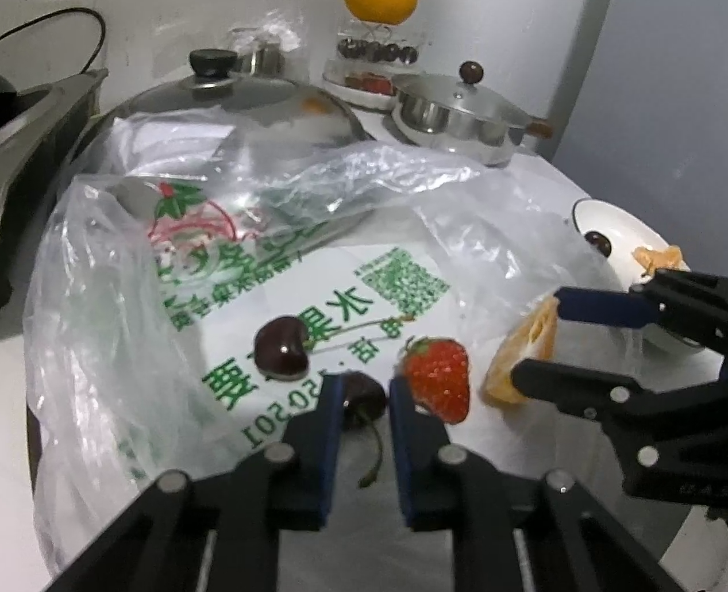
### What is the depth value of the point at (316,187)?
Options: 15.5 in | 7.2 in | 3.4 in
7.2 in

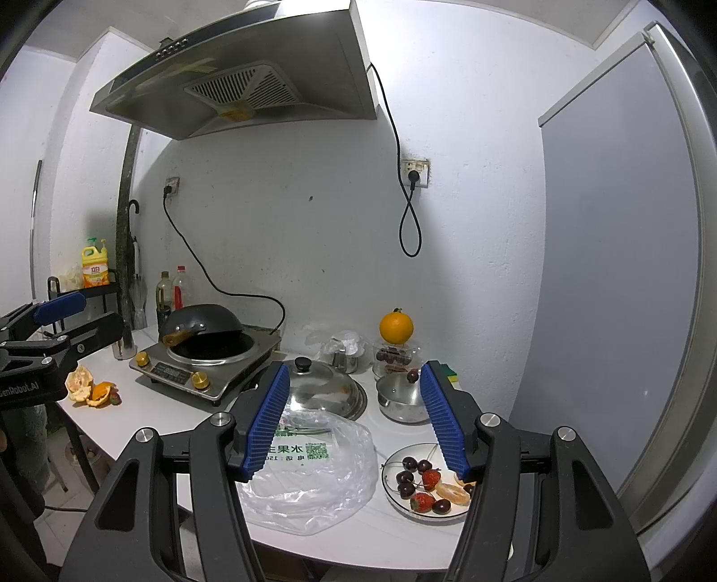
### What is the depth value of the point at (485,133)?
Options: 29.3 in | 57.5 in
29.3 in

